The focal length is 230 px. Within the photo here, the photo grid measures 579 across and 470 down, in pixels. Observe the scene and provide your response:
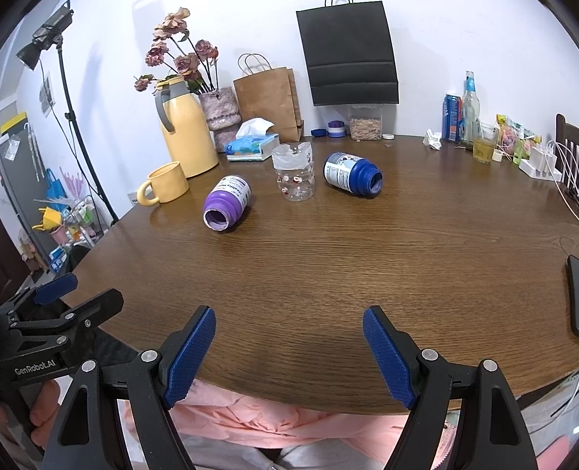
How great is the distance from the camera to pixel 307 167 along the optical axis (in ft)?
1.196

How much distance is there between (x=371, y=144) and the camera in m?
0.620

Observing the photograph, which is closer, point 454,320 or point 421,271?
point 454,320

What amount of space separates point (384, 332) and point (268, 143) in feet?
2.035

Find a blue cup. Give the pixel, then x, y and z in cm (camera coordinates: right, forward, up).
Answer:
(353, 175), at (10.1, 35.3, 9.5)

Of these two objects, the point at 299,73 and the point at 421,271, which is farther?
the point at 299,73

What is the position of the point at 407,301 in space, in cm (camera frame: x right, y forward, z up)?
(12.2, 21.2, -6.7)

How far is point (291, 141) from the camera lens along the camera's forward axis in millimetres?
745

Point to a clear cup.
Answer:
[294, 172]

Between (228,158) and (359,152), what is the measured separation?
38.0cm

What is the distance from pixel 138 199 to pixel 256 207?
0.317 metres

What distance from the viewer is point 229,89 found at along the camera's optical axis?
2.229ft

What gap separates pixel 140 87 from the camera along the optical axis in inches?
23.94

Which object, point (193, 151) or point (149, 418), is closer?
point (149, 418)

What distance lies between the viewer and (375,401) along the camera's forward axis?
0.467ft

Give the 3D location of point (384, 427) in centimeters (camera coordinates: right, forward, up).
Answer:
(10.5, 17.5, -21.1)

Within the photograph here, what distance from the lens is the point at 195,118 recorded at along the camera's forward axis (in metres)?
0.565

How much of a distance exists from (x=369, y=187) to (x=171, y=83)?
59.0 cm

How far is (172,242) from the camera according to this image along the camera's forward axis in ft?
1.237
